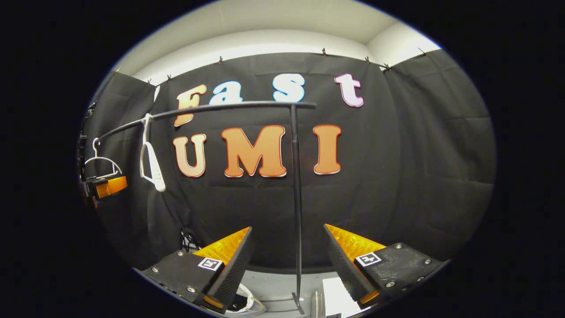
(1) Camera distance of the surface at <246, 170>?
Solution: about 33.1 inches
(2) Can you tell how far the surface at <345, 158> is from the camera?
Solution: about 32.7 inches
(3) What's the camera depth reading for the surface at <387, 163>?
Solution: about 32.2 inches
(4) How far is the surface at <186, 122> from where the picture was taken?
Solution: about 32.7 inches
